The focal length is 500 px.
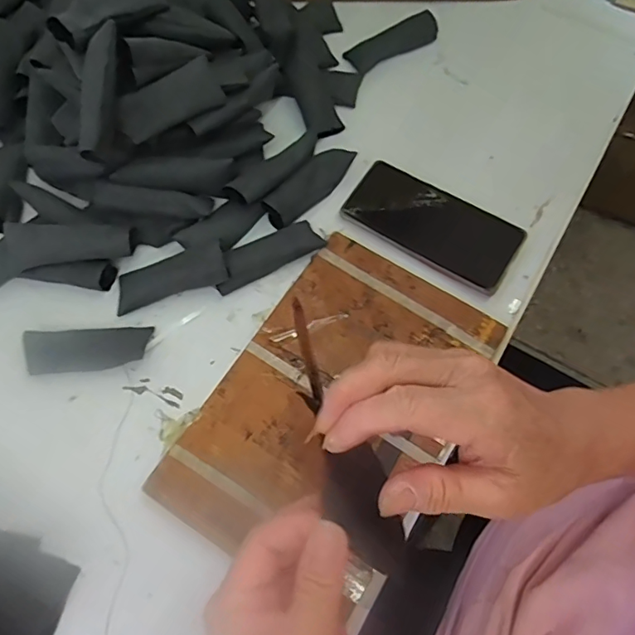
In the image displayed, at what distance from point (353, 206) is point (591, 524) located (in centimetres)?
44.8

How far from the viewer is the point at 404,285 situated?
17.22 inches

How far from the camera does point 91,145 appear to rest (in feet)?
1.274

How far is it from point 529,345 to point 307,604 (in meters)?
1.134

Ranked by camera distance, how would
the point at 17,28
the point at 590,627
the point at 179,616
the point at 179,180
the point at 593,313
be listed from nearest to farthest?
the point at 590,627, the point at 179,616, the point at 179,180, the point at 17,28, the point at 593,313

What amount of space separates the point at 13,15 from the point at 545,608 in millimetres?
676

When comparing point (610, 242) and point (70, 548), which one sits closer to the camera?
point (70, 548)

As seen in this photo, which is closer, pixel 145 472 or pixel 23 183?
pixel 145 472

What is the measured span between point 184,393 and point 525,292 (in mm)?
314

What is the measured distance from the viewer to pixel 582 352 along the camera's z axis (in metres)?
1.193

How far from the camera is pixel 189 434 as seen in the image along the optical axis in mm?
391

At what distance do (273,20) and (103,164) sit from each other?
0.228m

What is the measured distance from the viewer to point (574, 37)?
1.882 feet

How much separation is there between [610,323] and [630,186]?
322 mm

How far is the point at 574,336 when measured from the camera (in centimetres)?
121.6

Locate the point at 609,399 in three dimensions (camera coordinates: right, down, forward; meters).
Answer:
(0.156, 0.044, 0.265)

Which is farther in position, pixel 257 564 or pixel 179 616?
pixel 179 616

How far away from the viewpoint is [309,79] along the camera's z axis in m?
0.502

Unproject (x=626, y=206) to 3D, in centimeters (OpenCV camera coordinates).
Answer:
(75.5, -27.3, 121.2)

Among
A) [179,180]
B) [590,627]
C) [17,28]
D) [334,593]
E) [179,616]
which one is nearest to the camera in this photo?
[334,593]

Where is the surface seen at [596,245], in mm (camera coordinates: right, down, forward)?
(722, -186, 1283)

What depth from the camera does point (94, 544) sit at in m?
0.375

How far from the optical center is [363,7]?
566 mm
